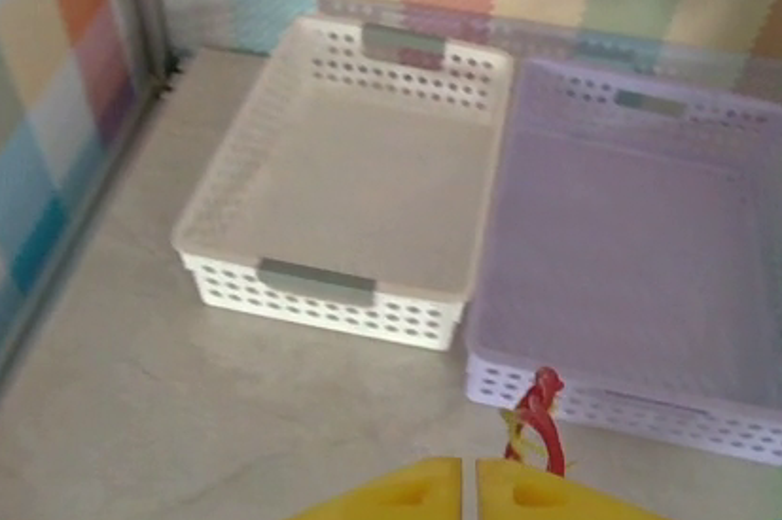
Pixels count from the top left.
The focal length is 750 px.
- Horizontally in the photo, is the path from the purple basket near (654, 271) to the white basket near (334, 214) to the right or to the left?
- left
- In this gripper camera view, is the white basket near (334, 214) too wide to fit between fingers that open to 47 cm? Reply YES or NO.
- NO
